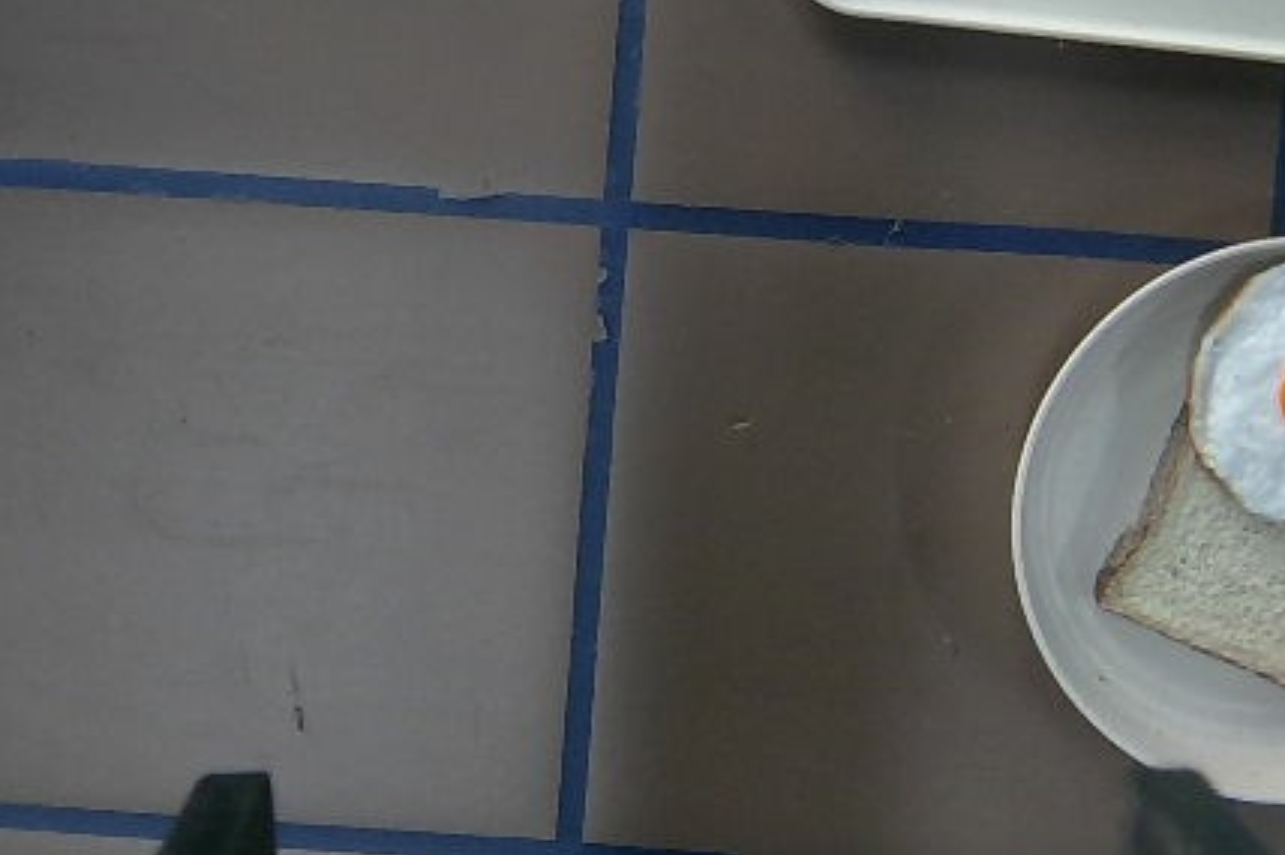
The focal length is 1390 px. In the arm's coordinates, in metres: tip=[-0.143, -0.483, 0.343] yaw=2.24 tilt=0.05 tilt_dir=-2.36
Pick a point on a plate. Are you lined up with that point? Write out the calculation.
Plate: at (1175, 706)
Where the gripper would land: (619, 415)
Offset right in the picture ≈ 0.200 m
Offset up in the picture ≈ -0.107 m
Picture right, in the arm's axes = (cos(yaw), sin(yaw)) = (cos(2.24), sin(2.24)) = (-0.620, 0.784)
Picture up, in the arm's axes = (-sin(yaw), cos(yaw)) = (-0.784, -0.620)
Move = offset right × picture right + offset up × picture up = 0.200 × (-0.620, 0.784) + (-0.107) × (-0.784, -0.620) = (-0.040, 0.223) m
Goal = tip + move = (-0.143, -0.483) + (-0.040, 0.223) = (-0.183, -0.260) m
Length of the move = √((-0.040)² + 0.223²) = 0.227 m
Lined up (within 0.02 m)? 0.227 ≥ 0.02, so no
